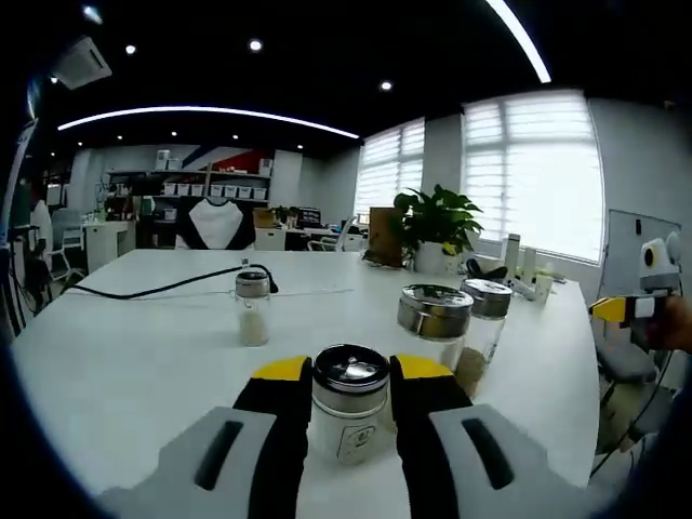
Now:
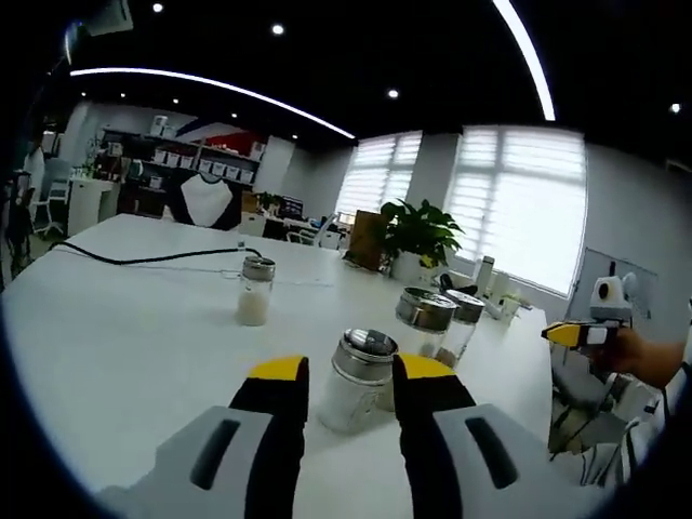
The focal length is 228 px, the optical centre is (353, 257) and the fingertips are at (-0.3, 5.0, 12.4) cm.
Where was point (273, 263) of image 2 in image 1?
[265, 277]
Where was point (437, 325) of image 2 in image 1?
[449, 332]
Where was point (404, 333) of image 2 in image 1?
[409, 344]
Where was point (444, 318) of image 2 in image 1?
[459, 320]
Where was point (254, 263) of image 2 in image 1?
[245, 280]
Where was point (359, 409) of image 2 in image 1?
[348, 441]
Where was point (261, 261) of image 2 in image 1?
[253, 276]
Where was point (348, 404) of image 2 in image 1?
[338, 439]
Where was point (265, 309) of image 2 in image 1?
[266, 327]
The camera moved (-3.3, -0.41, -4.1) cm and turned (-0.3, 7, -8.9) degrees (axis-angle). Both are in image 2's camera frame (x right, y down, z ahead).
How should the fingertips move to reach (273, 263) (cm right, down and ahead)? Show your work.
In image 1: (265, 277)
Lens distortion: small
With the camera's turn undone = (265, 277) rotated by (0.3, -7, 8.9) degrees = (229, 260)
Shift in x = 229 - 273 = -44 px
Pixels from centre = 229 - 353 = -124 px
Depth = (focal length · move right - pixels from centre · move ahead) / shift = (228 · (-3.3) - (-124) · (-4.1)) / (-44) = (-752.4 - 508.4) / (-44) = -1260.8 / (-44) = 28.7 cm
Right of the camera ≈ -10.5 cm
Down from the camera ≈ 0.9 cm
Offset = (right, down, depth) - fingertips = (-10.5, 0.9, 28.7) - (-0.3, 5.0, 12.4) = (-10.2, -4.1, 16.3) cm
Would closing now pinch that exact spot? no
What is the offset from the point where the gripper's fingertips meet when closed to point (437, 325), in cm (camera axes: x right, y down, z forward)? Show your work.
In image 1: (449, 332)
Lens distortion: small
With the camera's turn undone = (449, 332) rotated by (0.3, -7, 8.9) degrees = (406, 339)
Shift in x = 406 - 437 = -31 px
Pixels from centre = 406 - 353 = 53 px
Depth = (focal length · move right - pixels from centre · move ahead) / shift = (228 · (-3.3) - 53 · (-4.1)) / (-31) = (-752.4 - (-217.3)) / (-31) = -535.1 / (-31) = 17.3 cm
Right of the camera ≈ 6.9 cm
Down from the camera ≈ 5.7 cm
Offset = (right, down, depth) - fingertips = (6.9, 5.7, 17.3) - (-0.3, 5.0, 12.4) = (7.2, 0.7, 4.9) cm
Would closing now pinch that exact spot? no
